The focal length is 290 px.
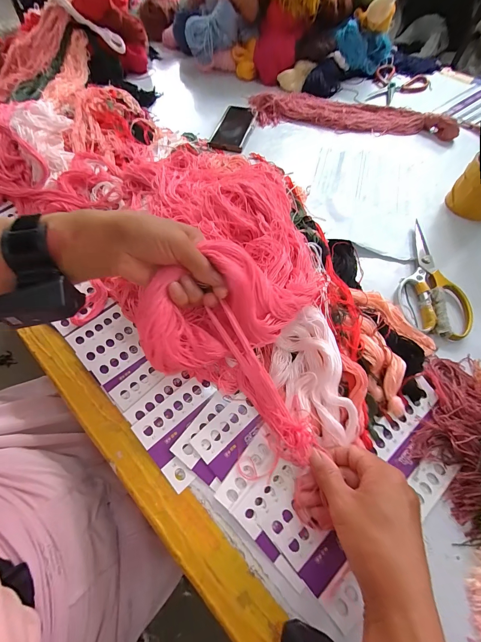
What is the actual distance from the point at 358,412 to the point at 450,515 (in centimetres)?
12.6

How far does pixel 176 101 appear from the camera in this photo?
717 mm

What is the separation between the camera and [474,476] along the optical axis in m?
0.283

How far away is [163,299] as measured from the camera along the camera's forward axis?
286 mm

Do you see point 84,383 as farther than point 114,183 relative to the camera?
No

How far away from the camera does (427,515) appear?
0.286 metres

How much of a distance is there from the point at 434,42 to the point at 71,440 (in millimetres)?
2680

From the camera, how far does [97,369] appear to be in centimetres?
35.2

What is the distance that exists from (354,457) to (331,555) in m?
0.091

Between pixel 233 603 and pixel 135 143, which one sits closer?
pixel 233 603

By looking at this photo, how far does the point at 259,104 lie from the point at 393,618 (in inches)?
32.88

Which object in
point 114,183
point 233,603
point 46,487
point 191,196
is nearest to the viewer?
point 233,603

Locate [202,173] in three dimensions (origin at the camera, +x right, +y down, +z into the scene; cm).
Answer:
(-5.9, -22.9, 45.3)

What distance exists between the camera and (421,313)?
401 millimetres

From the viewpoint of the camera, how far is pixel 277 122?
2.175 feet

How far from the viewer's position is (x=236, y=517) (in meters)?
0.280

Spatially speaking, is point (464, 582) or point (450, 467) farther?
point (450, 467)

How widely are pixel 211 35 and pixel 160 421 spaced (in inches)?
35.52

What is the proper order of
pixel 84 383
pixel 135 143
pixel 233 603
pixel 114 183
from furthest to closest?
pixel 135 143 > pixel 114 183 > pixel 84 383 > pixel 233 603

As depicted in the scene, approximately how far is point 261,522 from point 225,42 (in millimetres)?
995

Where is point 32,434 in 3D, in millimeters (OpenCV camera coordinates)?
(-261, 143, 365)

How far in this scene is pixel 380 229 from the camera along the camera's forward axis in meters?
0.484

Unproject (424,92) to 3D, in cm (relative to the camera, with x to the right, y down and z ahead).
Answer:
(47.9, -59.5, 75.8)
